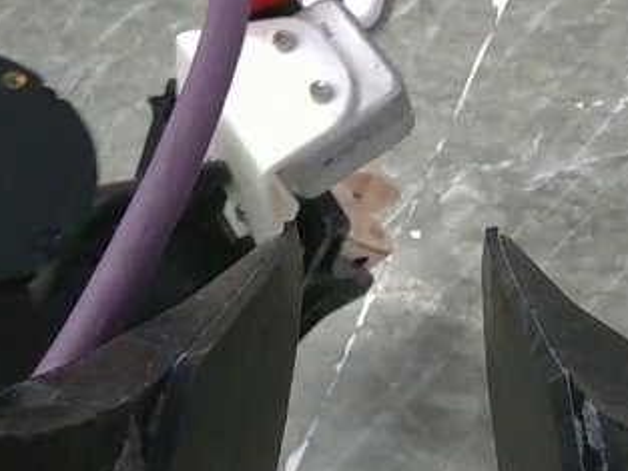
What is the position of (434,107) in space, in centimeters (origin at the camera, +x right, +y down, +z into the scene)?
(7.3, -7.8, 47.3)

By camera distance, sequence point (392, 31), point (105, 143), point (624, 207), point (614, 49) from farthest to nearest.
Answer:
point (105, 143) → point (392, 31) → point (614, 49) → point (624, 207)

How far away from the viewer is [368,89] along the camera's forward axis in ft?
0.656

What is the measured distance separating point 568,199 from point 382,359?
0.135 m

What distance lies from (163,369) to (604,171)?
0.381 m

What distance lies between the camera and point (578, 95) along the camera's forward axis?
441 mm

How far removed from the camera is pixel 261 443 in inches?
4.73

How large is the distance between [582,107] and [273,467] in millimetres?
364

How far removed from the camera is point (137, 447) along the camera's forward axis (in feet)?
0.235

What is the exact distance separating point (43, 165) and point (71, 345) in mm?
40

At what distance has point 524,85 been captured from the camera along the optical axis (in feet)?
1.495

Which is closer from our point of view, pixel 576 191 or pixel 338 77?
pixel 338 77

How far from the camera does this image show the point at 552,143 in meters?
0.438

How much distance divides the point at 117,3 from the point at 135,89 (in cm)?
8.2

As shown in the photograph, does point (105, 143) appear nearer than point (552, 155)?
No

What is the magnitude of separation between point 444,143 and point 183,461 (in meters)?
0.398

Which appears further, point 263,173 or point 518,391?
point 263,173

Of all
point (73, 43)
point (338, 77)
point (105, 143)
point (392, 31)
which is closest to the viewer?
point (338, 77)

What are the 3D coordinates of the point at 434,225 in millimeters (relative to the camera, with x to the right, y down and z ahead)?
(69, -6, 449)

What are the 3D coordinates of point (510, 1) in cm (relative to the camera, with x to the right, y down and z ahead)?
(12.4, -14.8, 47.7)

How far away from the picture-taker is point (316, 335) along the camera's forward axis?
0.455 meters

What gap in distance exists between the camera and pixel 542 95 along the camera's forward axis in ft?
1.475

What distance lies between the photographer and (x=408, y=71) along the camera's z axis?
487mm
